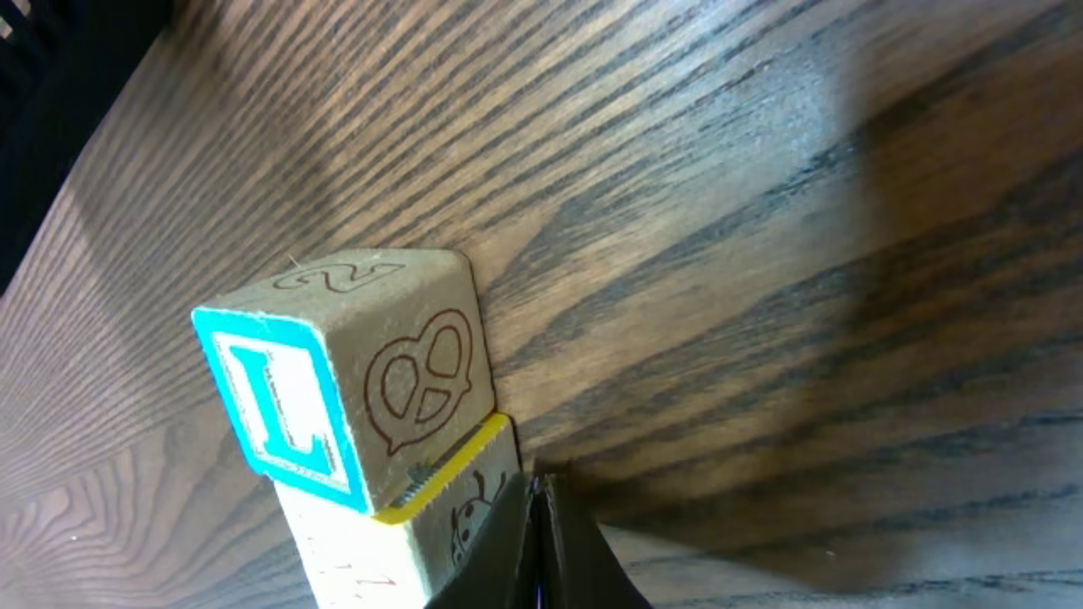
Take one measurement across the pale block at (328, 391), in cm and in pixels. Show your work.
Physical size ≈ 4.1 cm
Endpoints: (235, 427), (481, 333)
Apparent size = √((481 - 235)² + (427 - 333)²) = 263 px
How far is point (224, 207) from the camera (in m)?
0.12
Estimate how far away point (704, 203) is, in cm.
6.7
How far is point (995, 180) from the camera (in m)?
0.05
